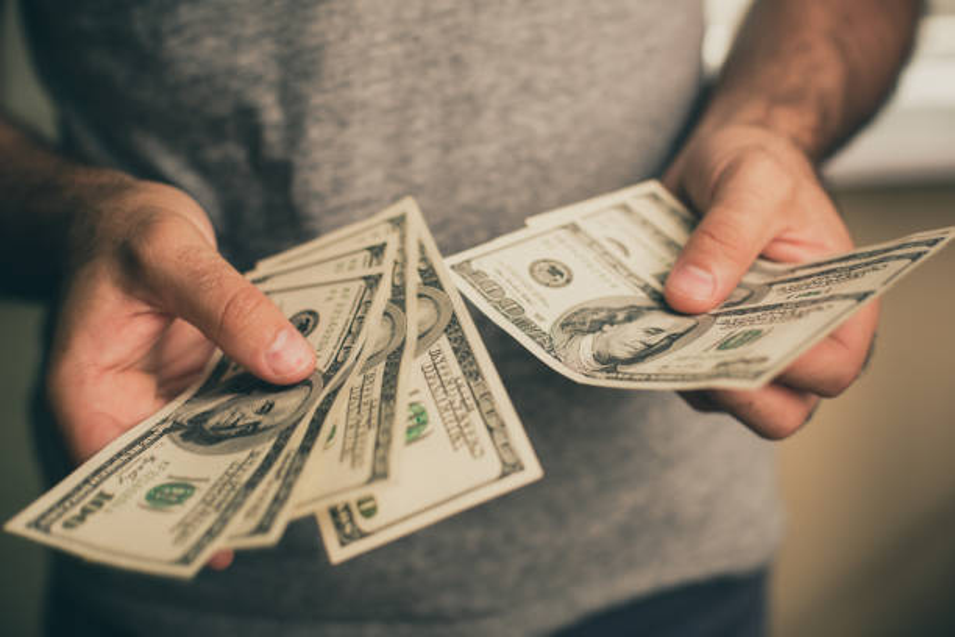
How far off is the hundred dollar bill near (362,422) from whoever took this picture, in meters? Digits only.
0.235
